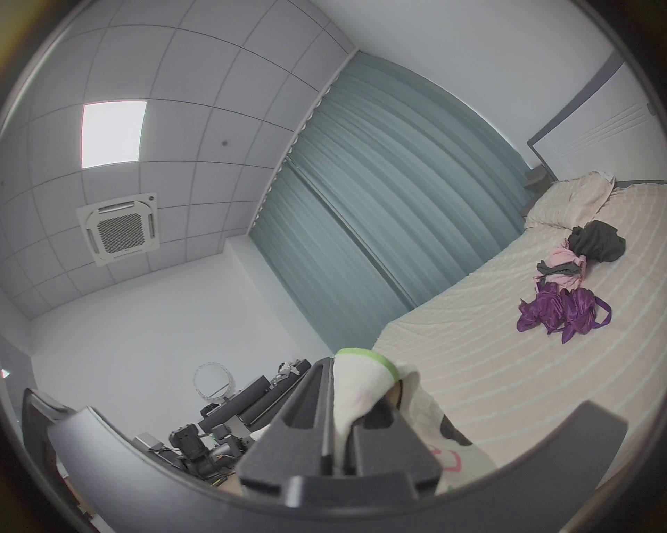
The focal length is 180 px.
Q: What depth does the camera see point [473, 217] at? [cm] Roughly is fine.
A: about 128 cm
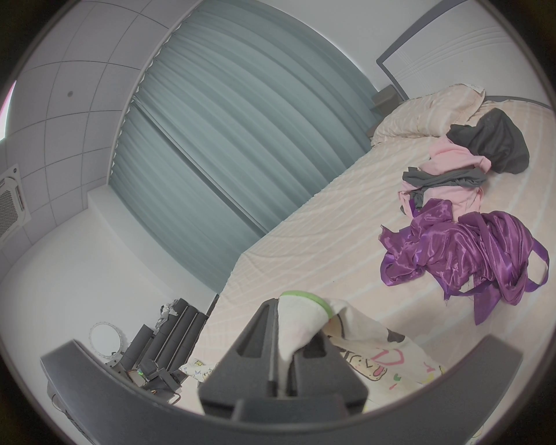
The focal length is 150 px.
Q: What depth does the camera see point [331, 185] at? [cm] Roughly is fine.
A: about 95 cm
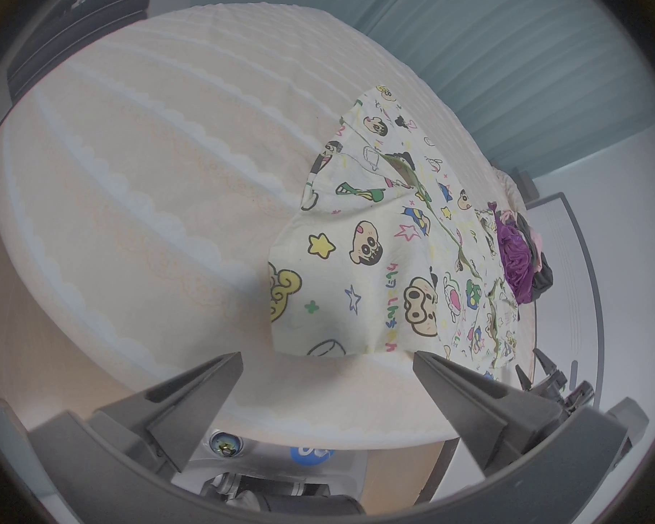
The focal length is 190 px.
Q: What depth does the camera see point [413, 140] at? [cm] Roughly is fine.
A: about 29 cm
